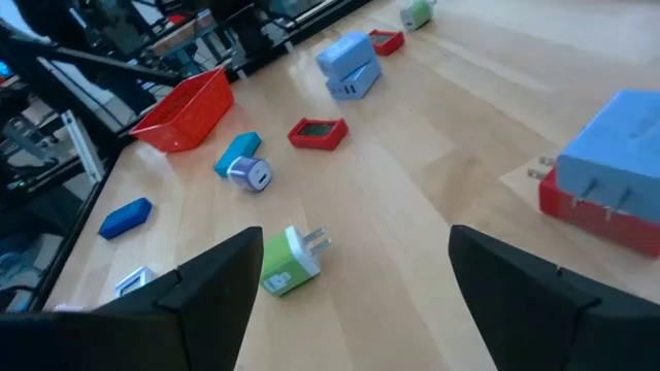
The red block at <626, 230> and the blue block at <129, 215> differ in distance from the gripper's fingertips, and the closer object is the red block.
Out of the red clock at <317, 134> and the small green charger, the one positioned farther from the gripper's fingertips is the red clock.
